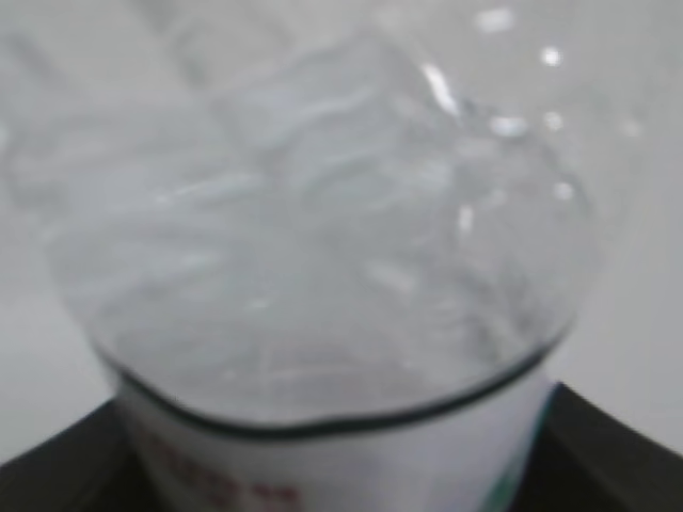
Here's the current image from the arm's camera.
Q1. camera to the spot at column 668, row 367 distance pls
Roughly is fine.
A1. 338 mm.

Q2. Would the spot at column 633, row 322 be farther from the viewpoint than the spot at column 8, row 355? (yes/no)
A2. Yes.

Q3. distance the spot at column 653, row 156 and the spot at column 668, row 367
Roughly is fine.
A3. 138 mm.

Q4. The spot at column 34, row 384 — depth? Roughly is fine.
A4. 305 mm.

